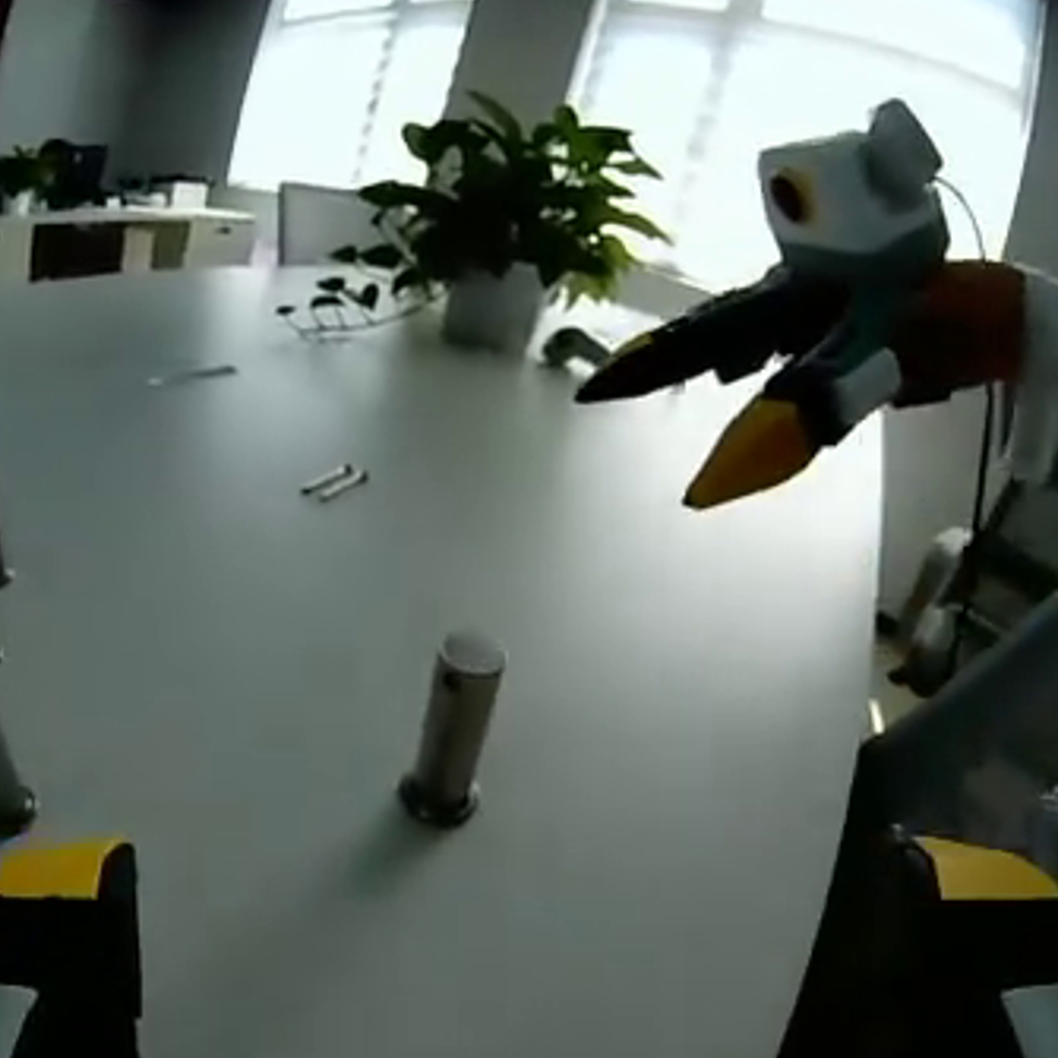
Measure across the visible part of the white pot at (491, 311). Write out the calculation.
Real size ≈ 12.1 cm
Edges: (450, 298), (537, 314)
Apparent size = √((537 − 450)² + (314 − 298)²) = 88 px
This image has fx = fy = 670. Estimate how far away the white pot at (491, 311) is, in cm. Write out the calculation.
Distance from the camera = focal length × real size ÷ apparent size = 670 × 12.1 ÷ 88 = 92.1 cm
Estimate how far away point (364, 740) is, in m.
0.234
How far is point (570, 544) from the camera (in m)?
0.412
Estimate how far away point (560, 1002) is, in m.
0.160
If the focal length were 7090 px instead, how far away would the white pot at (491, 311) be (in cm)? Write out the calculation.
Distance from the camera = focal length × real size ÷ apparent size = 7090 × 12.1 ÷ 88 = 974.9 cm
